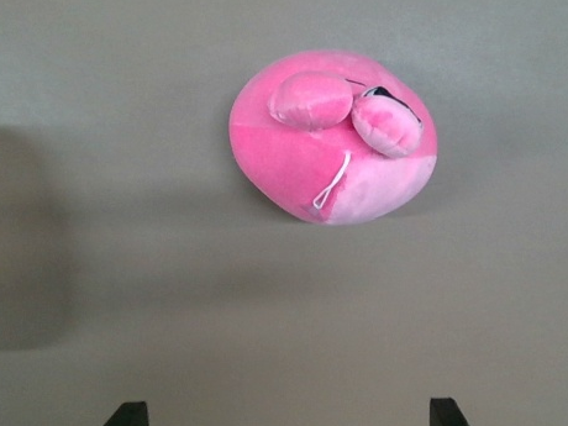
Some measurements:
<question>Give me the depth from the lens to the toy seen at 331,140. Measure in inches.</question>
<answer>14.0 inches</answer>
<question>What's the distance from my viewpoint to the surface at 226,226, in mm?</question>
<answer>532 millimeters</answer>
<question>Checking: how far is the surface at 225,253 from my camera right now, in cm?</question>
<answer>53.8 centimeters</answer>
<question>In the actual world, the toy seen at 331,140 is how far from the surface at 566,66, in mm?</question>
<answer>293 millimeters</answer>
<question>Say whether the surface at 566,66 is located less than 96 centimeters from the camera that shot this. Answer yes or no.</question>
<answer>yes</answer>
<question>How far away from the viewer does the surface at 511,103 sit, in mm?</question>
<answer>481 millimeters</answer>
